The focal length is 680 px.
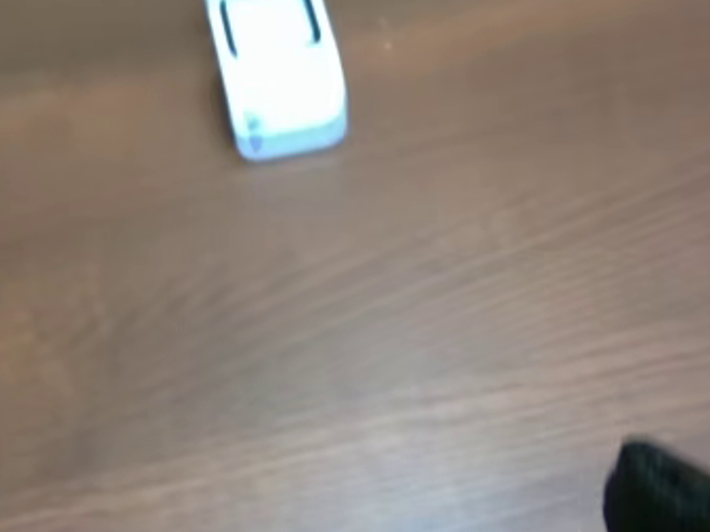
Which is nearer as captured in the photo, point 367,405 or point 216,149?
point 367,405

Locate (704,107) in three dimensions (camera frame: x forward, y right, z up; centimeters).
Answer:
(58.1, 28.4, 13.0)

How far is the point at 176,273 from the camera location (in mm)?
471

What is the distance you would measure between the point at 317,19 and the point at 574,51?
245mm

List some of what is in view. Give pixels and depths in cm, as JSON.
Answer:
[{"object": "scanner", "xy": [277, 57], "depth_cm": 50.0}]

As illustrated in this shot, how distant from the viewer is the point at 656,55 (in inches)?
24.23

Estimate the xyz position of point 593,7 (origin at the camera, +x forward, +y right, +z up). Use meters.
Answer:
(0.653, 0.223, 0.244)

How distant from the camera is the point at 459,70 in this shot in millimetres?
599

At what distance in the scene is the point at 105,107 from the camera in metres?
0.561

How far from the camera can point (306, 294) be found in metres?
0.467

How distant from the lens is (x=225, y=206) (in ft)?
1.662

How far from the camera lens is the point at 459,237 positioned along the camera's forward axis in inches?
19.62

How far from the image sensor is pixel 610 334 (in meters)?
0.460

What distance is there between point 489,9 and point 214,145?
0.301 metres

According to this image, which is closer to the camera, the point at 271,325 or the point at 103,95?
the point at 271,325

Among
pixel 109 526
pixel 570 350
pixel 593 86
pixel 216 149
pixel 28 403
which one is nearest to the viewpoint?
pixel 109 526

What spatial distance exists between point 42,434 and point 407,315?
0.242 metres
